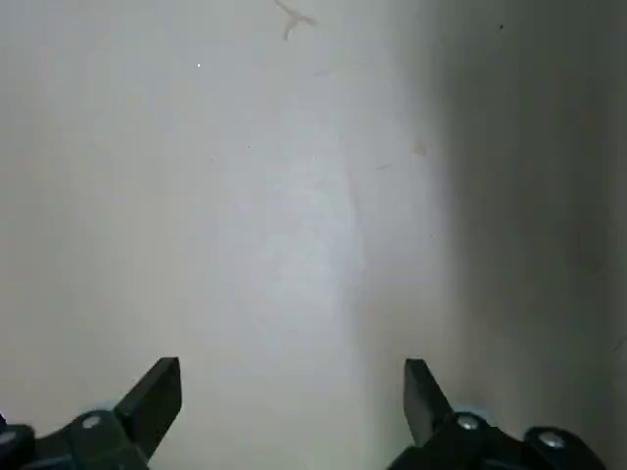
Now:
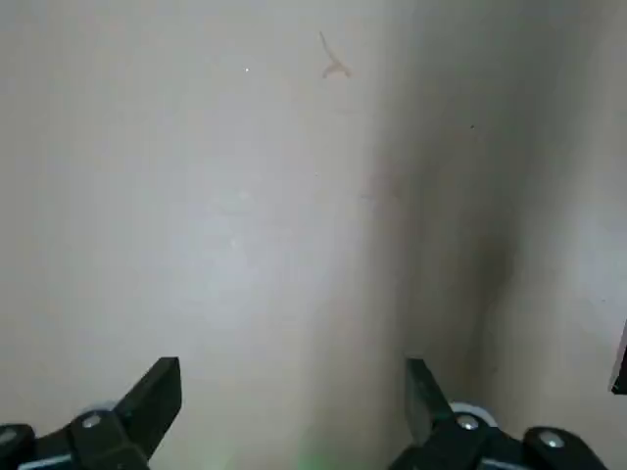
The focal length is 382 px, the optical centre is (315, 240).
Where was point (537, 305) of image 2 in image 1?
out of view
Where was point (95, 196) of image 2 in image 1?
[109, 249]
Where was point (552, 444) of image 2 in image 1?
on the gripper
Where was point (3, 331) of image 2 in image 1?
[86, 388]
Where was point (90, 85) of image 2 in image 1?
[63, 142]
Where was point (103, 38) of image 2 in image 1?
[55, 89]
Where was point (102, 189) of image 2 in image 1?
[112, 241]
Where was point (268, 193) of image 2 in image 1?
[268, 197]
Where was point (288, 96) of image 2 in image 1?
[252, 79]
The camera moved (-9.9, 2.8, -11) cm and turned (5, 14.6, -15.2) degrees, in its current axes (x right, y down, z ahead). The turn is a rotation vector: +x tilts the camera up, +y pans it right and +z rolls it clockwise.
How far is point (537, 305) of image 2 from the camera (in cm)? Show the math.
Match in image 1: out of view, so can't triangulate
Depth by eye ≈ 60.3 cm
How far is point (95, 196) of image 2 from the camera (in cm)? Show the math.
Match in image 1: (109, 249)
Lens distortion: small
With the camera's turn undone = (109, 249) rotated by (-5, -14.6, 15.2) degrees = (-38, 207)
Parallax in x = -38 − 95 = -133 px
Pixels from centre = -38 − 315 = -353 px
Depth = (focal length × move right − pixels from centre × move ahead) / parallax = (382 × (-9.9) − (-353) × (-11)) / (-133) = (-3781.8 − 3883) / (-133) = -7664.8 / (-133) = 57.6 cm
